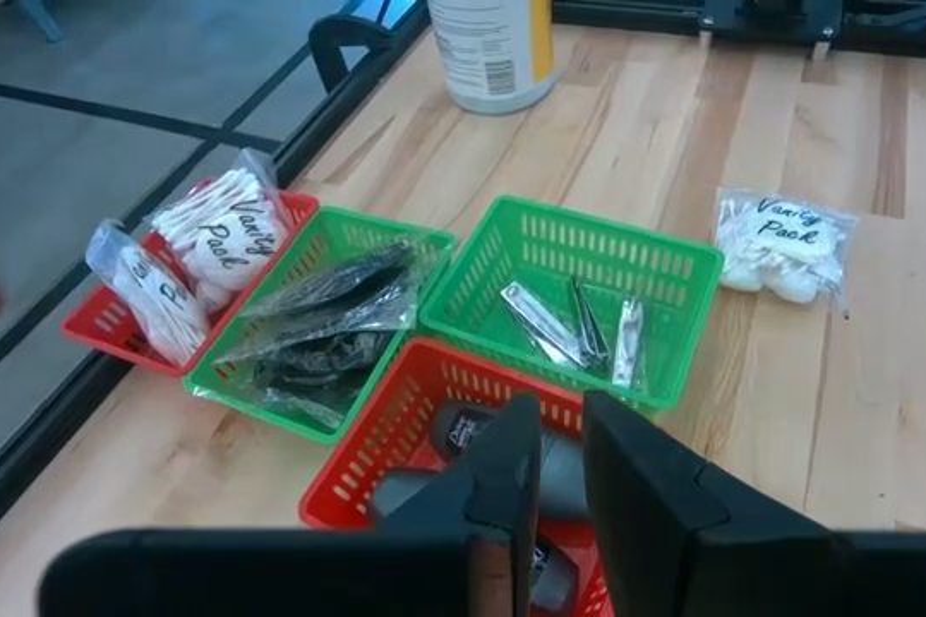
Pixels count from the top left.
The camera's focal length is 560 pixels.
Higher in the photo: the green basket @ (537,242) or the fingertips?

the green basket @ (537,242)

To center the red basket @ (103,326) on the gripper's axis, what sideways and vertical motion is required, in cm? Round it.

29 left and 8 down

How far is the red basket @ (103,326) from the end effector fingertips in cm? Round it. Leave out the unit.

39

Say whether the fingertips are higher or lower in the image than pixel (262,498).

higher

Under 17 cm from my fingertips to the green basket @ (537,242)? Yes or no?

no

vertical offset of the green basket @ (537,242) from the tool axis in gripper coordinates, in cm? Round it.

3 down

